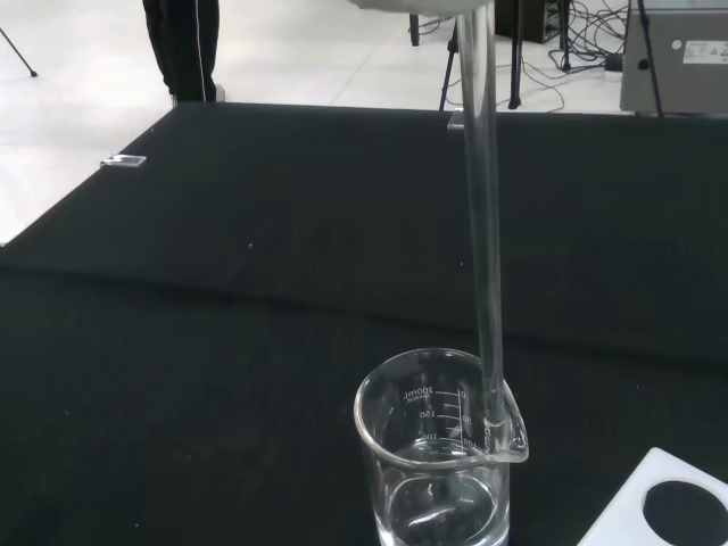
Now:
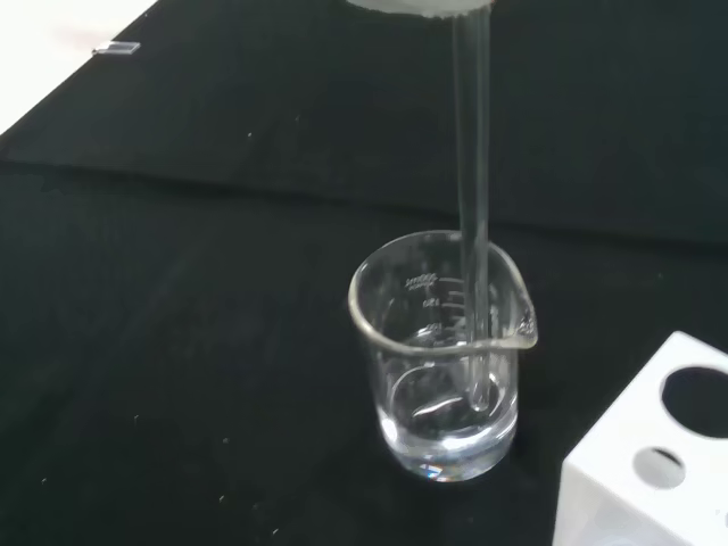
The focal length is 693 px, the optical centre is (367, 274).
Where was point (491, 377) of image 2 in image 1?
[485, 488]
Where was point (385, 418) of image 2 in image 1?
[382, 526]
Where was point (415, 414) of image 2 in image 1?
[411, 524]
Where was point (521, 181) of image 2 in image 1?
[506, 296]
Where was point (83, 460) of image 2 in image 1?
out of view
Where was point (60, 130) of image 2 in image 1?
[68, 237]
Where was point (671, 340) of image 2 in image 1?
[650, 456]
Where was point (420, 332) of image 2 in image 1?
[416, 442]
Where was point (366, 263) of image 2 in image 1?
[369, 378]
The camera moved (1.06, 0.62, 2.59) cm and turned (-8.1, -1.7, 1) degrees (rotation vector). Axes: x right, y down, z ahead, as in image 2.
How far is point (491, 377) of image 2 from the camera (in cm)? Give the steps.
Same point in image 1: (485, 488)
Lens distortion: small
Corrected for the turn = (485, 488) rotated by (8.1, 1.7, -1) degrees = (505, 383)
Shift in x = 505 - 491 = 14 px
Pixels from centre = 505 - 367 = 138 px
Depth = (focal length · move right - pixels from centre · move ahead) / shift = (693 · 1.06 - 138 · 2.59) / 14 = (734.58 - 357.42) / 14 = 377.16 / 14 = 26.9 cm
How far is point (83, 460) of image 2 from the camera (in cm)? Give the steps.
Same point in image 1: out of view, so can't triangulate
Depth by eye ≈ 35.2 cm
